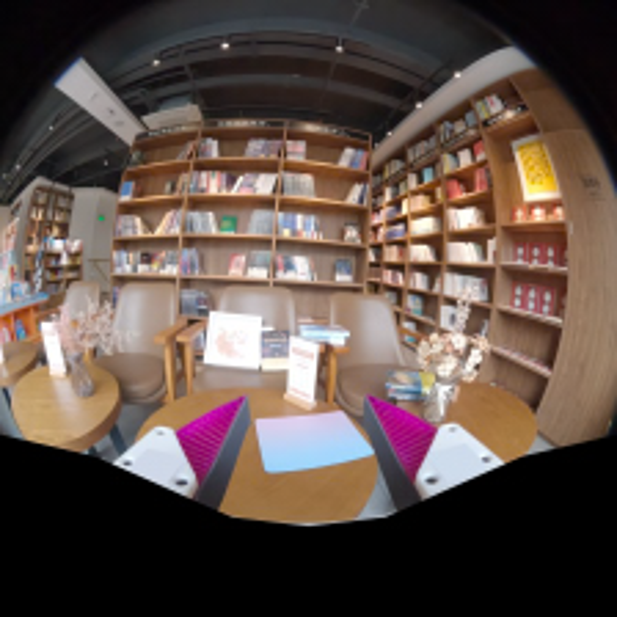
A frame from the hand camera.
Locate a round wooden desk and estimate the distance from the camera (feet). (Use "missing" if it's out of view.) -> (312,499), 1.1 ft
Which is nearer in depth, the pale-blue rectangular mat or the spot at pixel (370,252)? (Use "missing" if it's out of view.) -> pale-blue rectangular mat
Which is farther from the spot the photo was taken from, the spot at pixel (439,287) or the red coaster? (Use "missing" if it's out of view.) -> missing
